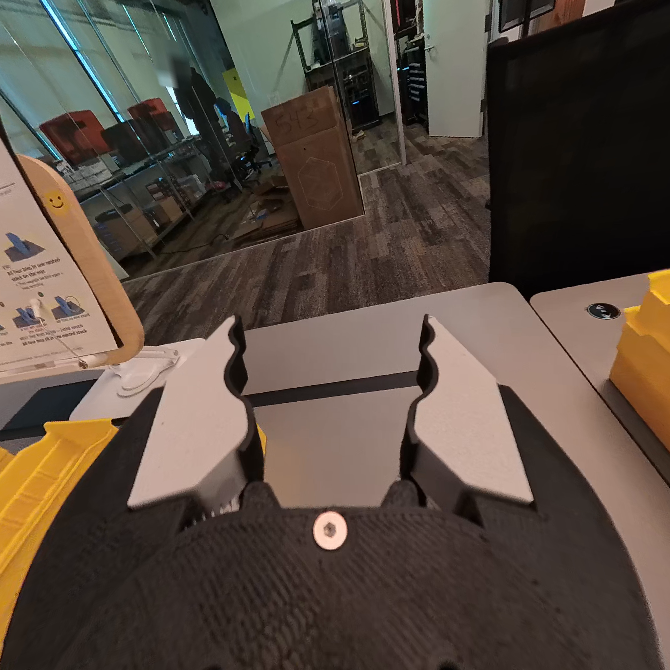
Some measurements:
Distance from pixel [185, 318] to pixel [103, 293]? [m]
2.03 metres
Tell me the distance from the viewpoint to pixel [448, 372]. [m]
0.09 metres
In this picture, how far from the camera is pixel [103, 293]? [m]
0.33 metres
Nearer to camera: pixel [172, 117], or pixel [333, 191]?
pixel [333, 191]
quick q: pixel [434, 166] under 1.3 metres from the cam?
no
